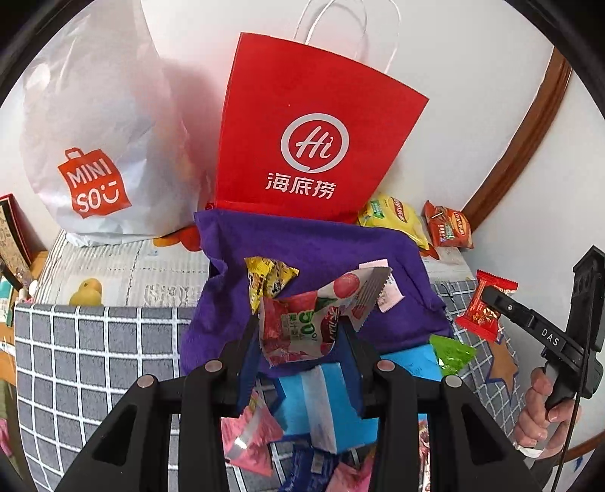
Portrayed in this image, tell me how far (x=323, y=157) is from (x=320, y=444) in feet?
1.07

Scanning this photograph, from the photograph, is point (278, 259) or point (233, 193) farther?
point (278, 259)

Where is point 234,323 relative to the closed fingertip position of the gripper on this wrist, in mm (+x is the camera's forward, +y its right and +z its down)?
(113, -69, 31)

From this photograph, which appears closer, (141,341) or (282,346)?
(282,346)

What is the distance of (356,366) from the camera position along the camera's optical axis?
76mm

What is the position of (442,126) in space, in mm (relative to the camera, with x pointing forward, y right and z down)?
(349, 296, -280)

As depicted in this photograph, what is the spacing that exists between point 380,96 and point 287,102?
10.7cm

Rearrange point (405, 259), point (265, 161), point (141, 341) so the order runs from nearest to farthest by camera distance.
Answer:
point (141, 341), point (265, 161), point (405, 259)

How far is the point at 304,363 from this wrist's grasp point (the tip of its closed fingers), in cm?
10.3

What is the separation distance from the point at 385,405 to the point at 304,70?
266 millimetres

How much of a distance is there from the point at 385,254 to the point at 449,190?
0.33 meters

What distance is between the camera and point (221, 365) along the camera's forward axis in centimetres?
7.3

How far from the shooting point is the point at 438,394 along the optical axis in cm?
6.0

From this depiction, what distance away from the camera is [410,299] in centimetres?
34.2

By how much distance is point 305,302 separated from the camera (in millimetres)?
108

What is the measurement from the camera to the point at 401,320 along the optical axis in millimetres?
315

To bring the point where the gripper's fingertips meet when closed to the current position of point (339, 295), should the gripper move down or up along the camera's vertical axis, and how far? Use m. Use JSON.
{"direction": "up", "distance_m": 0.019}

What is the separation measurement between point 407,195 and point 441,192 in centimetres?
11.3

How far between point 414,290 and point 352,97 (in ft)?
0.99

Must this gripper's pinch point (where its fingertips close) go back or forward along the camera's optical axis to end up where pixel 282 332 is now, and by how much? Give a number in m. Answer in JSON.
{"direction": "back", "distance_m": 0.020}

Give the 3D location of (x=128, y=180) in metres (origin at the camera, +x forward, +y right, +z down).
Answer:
(0.189, -0.183, -0.089)

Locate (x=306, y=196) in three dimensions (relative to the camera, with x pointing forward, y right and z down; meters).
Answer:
(0.320, 0.012, -0.093)

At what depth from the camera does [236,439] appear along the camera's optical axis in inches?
5.40

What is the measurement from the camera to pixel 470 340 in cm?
33.5

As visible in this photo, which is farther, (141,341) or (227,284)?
(227,284)

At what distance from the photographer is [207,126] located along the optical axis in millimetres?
289

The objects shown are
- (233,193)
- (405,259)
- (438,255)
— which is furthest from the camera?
(438,255)
